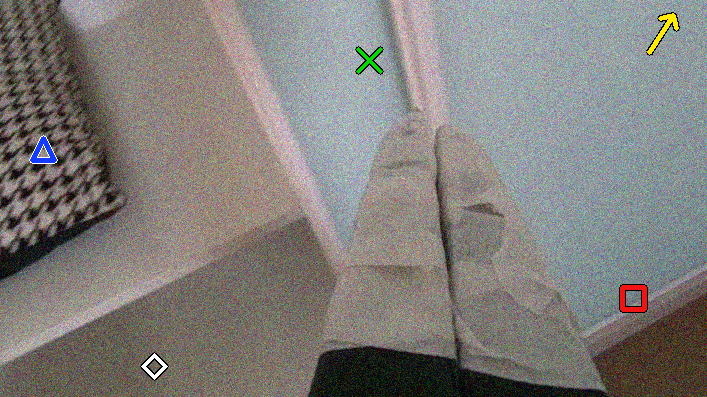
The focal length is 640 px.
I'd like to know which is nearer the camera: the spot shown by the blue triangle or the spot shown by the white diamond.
the spot shown by the blue triangle
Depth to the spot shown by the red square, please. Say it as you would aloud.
thirty-eight inches
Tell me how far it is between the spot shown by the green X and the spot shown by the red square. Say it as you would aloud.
twenty-eight inches
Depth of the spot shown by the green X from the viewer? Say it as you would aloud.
eighteen inches
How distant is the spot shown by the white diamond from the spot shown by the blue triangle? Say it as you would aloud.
twenty-three inches
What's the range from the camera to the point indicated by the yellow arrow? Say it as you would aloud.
twenty-one inches
